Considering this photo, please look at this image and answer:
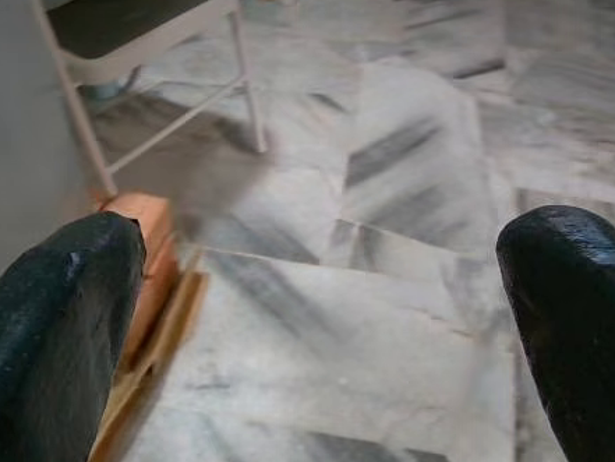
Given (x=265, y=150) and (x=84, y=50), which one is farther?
(x=265, y=150)

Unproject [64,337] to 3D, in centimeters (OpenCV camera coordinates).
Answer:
(-2.9, 1.3, 6.6)

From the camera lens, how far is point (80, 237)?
0.263ft

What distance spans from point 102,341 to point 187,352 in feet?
2.871

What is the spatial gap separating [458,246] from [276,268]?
363mm

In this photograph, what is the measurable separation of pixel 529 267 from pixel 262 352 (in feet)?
2.850

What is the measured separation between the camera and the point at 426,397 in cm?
91.0

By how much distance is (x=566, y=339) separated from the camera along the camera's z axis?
0.083 m

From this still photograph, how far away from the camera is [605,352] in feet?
0.245

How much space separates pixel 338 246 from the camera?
3.624 feet

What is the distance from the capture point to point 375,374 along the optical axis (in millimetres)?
926

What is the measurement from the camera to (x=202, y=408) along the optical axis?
86.2 centimetres

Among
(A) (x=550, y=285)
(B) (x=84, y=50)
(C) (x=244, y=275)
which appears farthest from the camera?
(C) (x=244, y=275)

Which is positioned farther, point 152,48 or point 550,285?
point 152,48

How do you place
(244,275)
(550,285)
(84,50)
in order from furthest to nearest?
(244,275), (84,50), (550,285)

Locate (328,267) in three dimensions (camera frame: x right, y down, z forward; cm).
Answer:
(3.7, 6.6, 106.6)

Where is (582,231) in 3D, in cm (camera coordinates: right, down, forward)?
(4.1, 0.0, 8.7)

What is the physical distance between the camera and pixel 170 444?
824 mm

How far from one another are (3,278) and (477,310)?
1026 mm

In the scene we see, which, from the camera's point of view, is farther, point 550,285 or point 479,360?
point 479,360

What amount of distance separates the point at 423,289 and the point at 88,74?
0.673m

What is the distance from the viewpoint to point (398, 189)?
1238 mm

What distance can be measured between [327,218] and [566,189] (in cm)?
55.8
